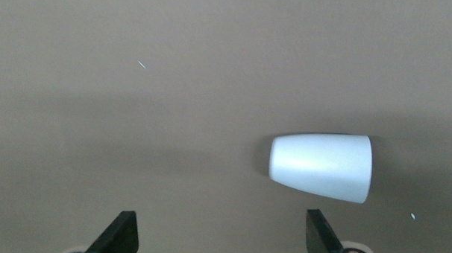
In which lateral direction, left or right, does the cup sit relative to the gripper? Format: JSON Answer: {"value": "right"}
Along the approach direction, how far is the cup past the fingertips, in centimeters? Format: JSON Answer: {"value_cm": 15.8}
